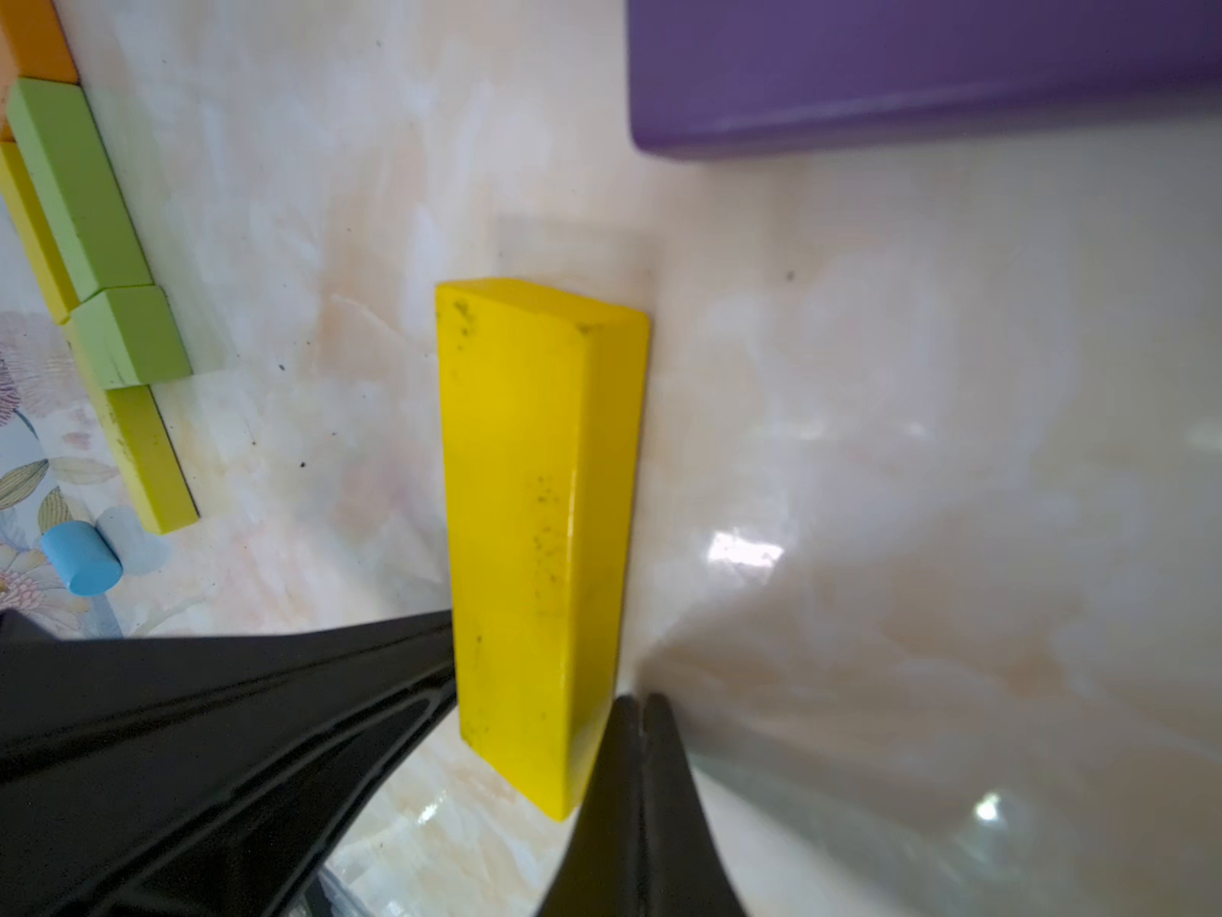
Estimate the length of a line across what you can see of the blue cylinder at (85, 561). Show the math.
Actual size ≈ 6.0 cm
Opposite edges: (60, 523), (105, 592)
Size in the image = √((105 − 60)² + (592 − 523)²) = 82 px
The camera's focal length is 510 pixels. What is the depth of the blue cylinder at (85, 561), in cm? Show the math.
Distance = focal length × actual size / size in the image = 510 × 6.0 / 82 = 37.3 cm
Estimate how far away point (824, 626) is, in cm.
7.2
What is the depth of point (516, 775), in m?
0.094
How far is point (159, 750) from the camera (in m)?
0.073
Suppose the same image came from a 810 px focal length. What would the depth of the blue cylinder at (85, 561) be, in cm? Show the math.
Distance = focal length × actual size / size in the image = 810 × 6.0 / 82 = 59.3 cm
